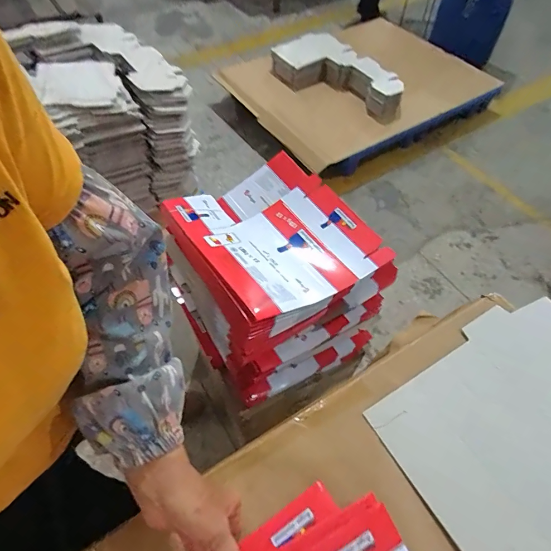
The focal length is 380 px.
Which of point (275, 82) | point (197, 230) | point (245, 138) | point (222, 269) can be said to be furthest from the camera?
point (275, 82)

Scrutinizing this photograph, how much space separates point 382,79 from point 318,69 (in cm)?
37.8

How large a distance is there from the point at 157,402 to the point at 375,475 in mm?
287

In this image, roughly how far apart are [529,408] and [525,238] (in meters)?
1.25

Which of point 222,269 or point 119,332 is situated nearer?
point 119,332

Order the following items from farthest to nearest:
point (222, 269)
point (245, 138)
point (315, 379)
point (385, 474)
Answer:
1. point (245, 138)
2. point (315, 379)
3. point (222, 269)
4. point (385, 474)

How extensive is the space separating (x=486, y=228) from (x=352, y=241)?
1.16m

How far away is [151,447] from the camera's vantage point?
0.35 metres

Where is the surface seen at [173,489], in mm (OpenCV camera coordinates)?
(-92, 194, 347)

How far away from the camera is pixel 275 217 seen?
741mm

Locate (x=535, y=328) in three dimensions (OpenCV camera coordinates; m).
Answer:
(0.394, 0.080, 0.582)

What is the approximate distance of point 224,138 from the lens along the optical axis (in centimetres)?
196.1

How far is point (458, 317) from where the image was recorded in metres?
0.60

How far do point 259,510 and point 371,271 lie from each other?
39.1 centimetres

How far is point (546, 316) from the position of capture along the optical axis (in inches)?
23.13

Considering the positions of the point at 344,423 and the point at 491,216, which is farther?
the point at 491,216

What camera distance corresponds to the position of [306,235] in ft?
2.35

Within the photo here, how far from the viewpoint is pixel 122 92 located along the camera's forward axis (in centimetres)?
125.3

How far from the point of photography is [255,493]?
0.47 metres

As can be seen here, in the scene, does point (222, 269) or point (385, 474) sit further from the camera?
point (222, 269)

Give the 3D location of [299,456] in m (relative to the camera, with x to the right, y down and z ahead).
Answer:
(0.031, 0.231, 0.489)

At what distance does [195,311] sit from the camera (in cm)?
83.1

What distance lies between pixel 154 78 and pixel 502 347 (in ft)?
4.68
